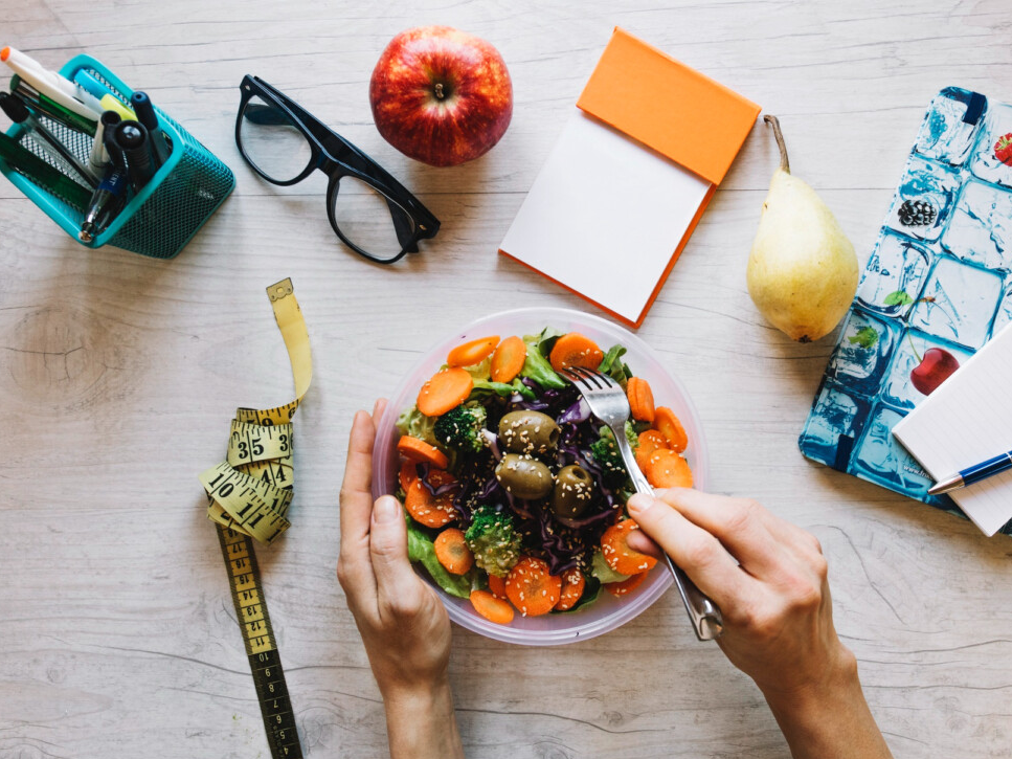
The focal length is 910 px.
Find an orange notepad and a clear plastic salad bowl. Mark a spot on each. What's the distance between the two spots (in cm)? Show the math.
Orange notepad: pixel (628, 177), depth ≈ 50.6 cm
Clear plastic salad bowl: pixel (662, 394), depth ≈ 50.1 cm
Gap in the image plane ≈ 12.2 cm
Depth gap = 50.6 − 50.1 = 0.5 cm
Distance = √(gap in the image plane² + depth gap²) = √(12.2² + 0.5²) = 12.2 cm
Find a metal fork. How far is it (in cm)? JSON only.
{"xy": [616, 420], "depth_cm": 44.6}
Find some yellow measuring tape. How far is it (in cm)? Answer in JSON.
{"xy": [264, 520], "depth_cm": 49.4}
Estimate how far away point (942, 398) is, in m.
0.491
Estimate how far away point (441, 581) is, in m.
0.475
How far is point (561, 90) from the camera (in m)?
0.510
